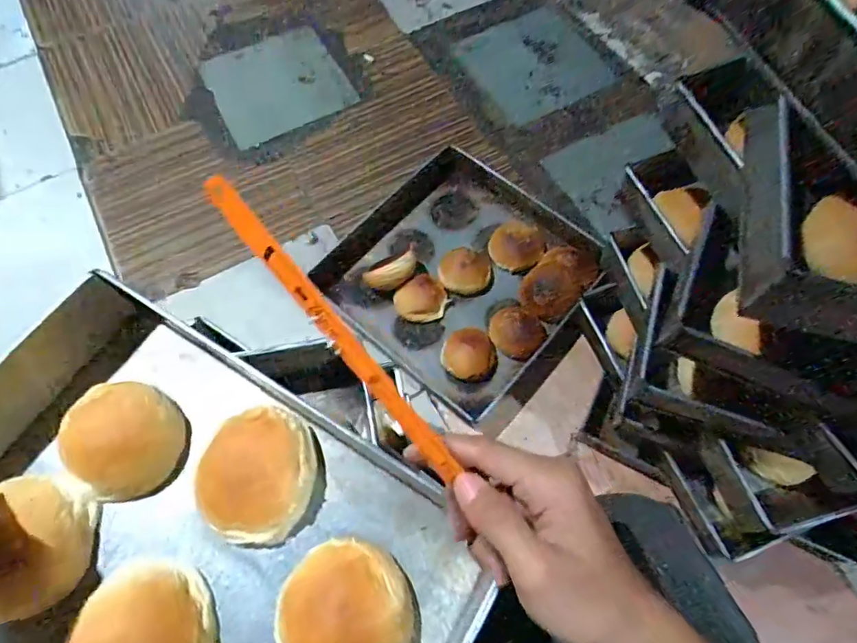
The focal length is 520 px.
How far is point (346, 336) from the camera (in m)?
0.260
